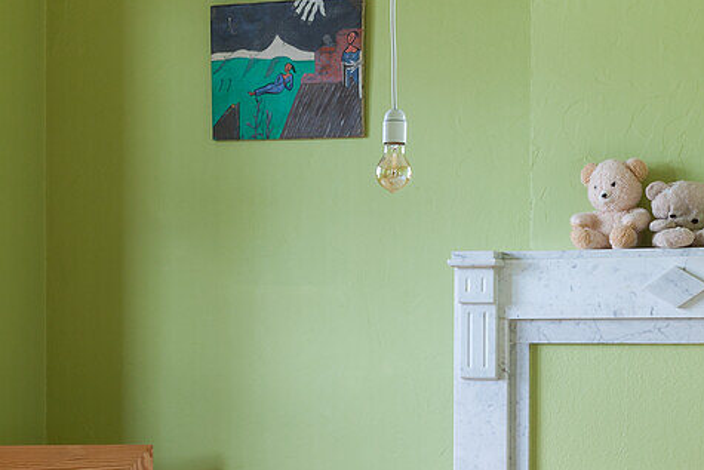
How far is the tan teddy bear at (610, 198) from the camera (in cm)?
433.6
